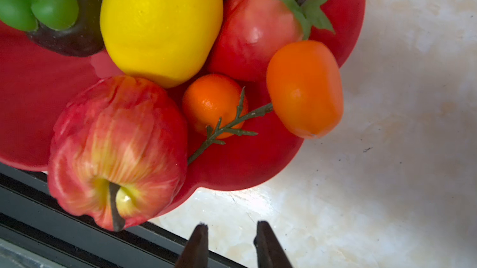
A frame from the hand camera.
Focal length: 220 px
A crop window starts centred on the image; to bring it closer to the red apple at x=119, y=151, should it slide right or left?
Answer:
left
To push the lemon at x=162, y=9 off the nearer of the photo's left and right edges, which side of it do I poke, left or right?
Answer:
right
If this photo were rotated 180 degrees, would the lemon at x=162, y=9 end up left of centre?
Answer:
no
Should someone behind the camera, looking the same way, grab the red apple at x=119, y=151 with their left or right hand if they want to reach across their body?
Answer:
right
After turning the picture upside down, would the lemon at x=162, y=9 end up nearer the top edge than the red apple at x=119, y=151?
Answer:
no
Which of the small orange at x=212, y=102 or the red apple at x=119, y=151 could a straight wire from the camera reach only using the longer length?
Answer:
the small orange
